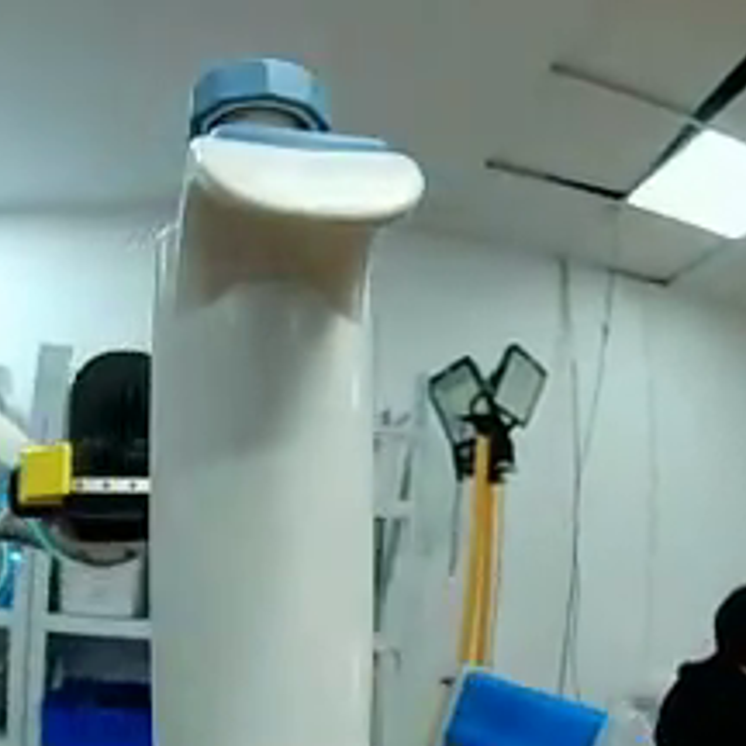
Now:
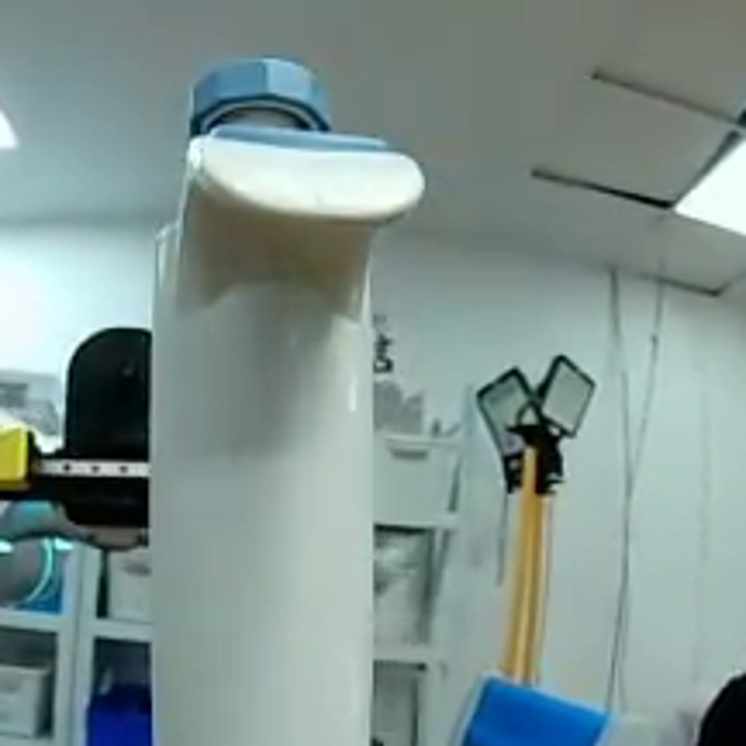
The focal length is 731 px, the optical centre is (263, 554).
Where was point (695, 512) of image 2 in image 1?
[645, 500]
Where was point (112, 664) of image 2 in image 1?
[63, 659]
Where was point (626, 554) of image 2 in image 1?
[577, 541]
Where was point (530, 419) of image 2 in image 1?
[482, 408]
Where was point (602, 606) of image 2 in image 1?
[553, 593]
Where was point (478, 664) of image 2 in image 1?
[435, 653]
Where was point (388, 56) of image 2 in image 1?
[346, 47]
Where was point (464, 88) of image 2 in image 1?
[421, 79]
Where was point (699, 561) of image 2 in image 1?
[649, 547]
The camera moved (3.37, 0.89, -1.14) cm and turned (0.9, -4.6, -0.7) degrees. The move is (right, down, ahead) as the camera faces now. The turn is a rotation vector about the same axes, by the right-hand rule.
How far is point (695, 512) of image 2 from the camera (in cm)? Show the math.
In image 1: (645, 500)
Lens distortion: too large to triangulate
Depth by eye ≈ 275.7 cm
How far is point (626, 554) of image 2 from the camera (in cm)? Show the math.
In image 1: (577, 541)
Lens distortion: too large to triangulate
Depth by eye ≈ 272.2 cm
